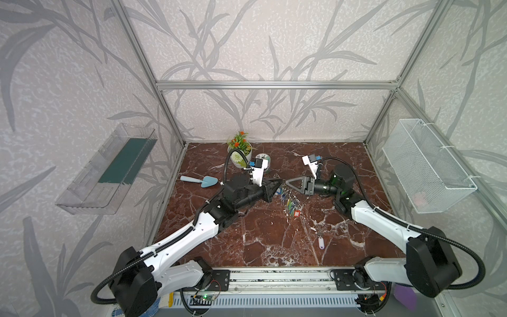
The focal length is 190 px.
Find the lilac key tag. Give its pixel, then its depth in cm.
(321, 242), 84.9 cm
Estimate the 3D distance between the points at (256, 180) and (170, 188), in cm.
62.5
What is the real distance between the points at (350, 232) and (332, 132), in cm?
62.2
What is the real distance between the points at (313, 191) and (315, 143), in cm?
63.6
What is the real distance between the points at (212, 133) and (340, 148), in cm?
81.1
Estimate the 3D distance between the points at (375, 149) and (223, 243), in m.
1.042
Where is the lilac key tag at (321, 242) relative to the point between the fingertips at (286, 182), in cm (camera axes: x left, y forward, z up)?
-16.7, 12.5, -27.8
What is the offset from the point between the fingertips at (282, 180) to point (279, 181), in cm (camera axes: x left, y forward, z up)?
1.2, -1.3, 0.0
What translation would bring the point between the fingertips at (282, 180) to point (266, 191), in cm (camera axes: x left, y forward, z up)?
5.9, -8.6, -2.5
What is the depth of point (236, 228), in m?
0.887
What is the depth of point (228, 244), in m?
0.841
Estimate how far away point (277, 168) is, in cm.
111.2
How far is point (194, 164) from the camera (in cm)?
112.8
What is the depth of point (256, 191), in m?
0.633
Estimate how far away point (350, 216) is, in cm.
61.5
